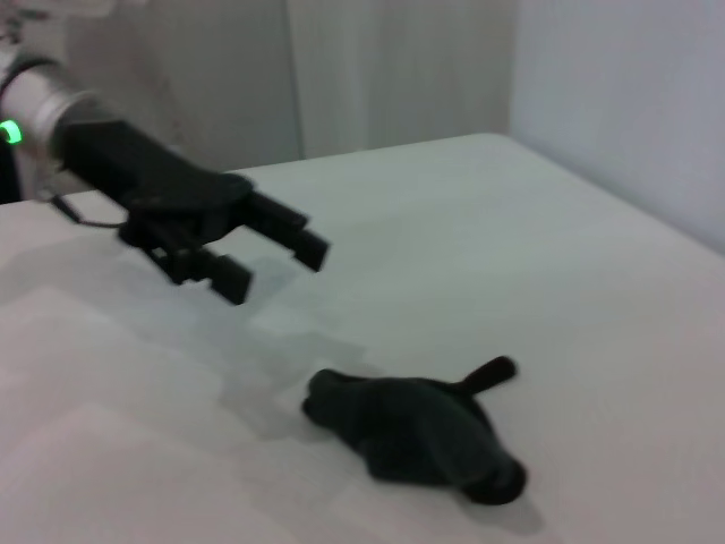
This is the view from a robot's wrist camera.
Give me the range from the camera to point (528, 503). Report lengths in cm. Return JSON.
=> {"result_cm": 34.6}
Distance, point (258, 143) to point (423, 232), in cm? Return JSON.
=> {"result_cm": 91.4}
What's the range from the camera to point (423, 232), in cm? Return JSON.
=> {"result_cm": 60.6}
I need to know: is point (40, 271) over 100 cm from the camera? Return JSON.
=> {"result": false}
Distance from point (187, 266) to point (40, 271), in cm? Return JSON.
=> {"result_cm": 27.1}
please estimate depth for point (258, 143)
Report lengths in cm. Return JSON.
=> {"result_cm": 144.3}
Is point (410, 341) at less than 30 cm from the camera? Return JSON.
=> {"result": false}
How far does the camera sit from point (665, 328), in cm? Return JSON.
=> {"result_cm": 47.7}
